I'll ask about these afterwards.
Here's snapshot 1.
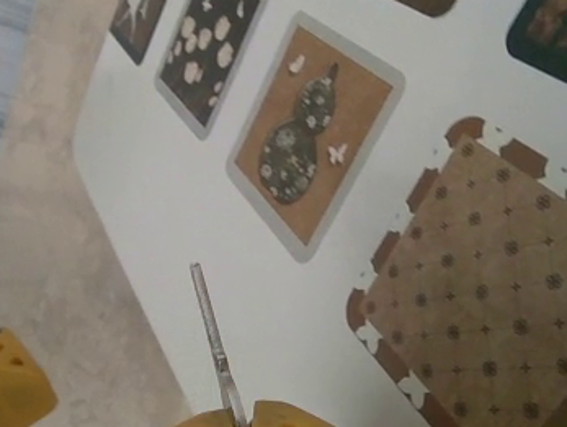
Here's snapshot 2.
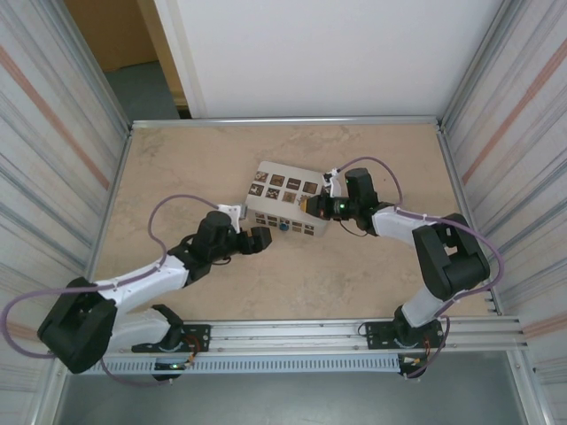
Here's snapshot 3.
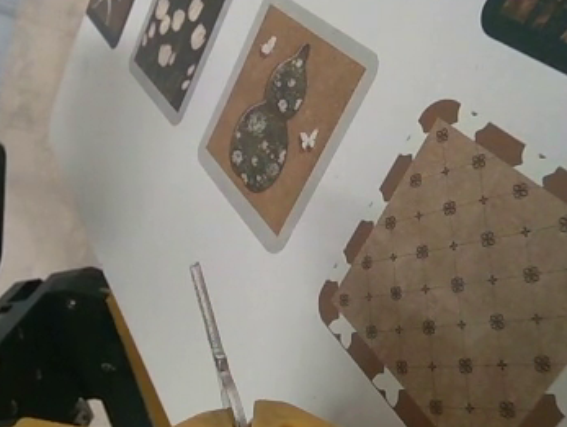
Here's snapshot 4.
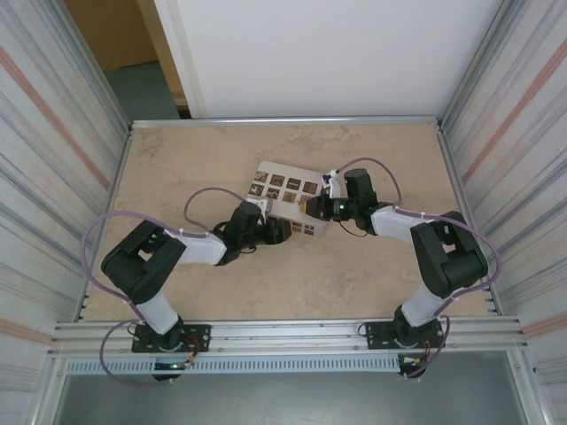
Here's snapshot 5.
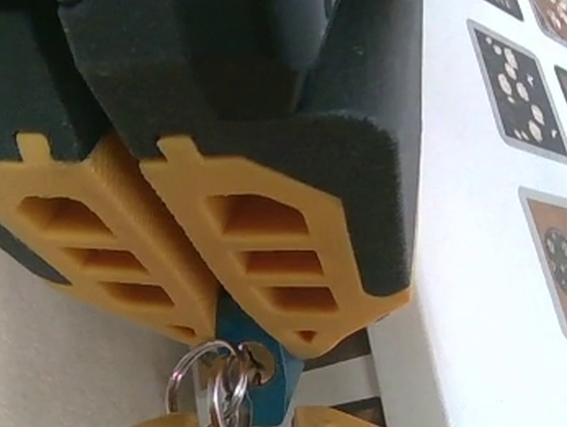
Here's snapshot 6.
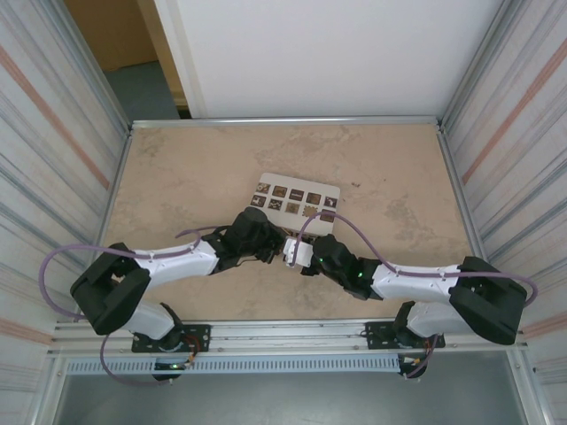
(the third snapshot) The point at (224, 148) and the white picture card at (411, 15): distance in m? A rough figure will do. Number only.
0.05
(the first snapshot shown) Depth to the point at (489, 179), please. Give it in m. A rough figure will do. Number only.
0.09
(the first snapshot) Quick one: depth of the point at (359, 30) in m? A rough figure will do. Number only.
0.12
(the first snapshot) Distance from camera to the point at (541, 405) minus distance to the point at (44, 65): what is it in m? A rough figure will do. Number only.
-0.47
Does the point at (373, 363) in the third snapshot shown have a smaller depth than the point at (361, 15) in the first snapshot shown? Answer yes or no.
yes
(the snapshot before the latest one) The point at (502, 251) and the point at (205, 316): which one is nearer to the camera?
point at (205, 316)
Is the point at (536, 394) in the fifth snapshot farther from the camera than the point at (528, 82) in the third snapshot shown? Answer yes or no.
yes
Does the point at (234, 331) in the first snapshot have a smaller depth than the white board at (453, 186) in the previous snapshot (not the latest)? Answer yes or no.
yes
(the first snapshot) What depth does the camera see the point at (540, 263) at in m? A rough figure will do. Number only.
0.08
